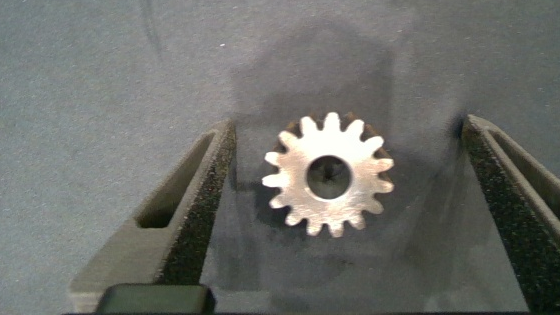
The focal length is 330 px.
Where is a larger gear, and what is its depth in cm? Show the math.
Pixel: (327, 143)
Opposite edges: (328, 114), (328, 226)
Size in pixels = 226 - 114 = 112 px
Real size ≈ 3.7 cm
Distance = focal length · real size / size in pixels = 330 · 3.7 / 112 = 10.9 cm
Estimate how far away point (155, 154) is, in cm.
13.0
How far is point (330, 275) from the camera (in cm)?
13.9
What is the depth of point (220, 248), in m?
0.138
